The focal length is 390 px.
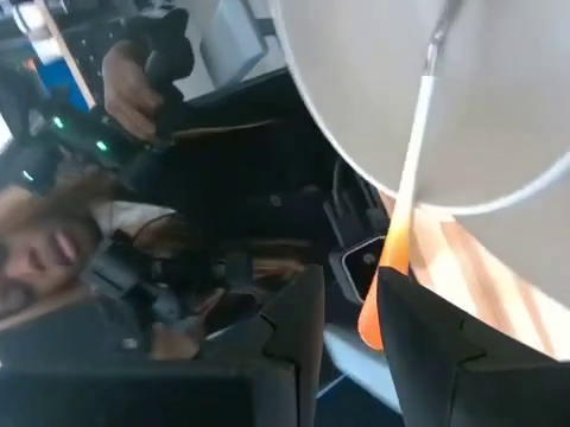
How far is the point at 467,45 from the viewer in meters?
0.174

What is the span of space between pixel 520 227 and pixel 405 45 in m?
0.113

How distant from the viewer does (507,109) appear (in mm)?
156

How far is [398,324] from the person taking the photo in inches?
3.31

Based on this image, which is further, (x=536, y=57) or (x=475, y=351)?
(x=536, y=57)

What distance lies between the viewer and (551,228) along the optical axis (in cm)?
17.7

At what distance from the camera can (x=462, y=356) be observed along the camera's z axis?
5.8 centimetres

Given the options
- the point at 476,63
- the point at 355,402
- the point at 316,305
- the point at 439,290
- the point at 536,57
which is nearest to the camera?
the point at 316,305

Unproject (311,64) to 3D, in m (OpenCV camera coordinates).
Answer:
(0.015, -0.079, 0.205)

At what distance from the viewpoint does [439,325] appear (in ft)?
0.223

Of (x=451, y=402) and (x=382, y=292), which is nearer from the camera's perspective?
(x=451, y=402)

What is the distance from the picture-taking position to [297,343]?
64 millimetres

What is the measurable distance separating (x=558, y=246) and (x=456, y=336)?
15.4cm

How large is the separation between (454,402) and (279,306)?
0.036 m

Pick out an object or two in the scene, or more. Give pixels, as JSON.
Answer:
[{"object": "orange handle", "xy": [410, 154]}]

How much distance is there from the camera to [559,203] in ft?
0.551

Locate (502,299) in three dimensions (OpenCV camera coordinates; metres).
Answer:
(0.135, 0.054, 0.228)

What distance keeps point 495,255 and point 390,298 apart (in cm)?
16.4
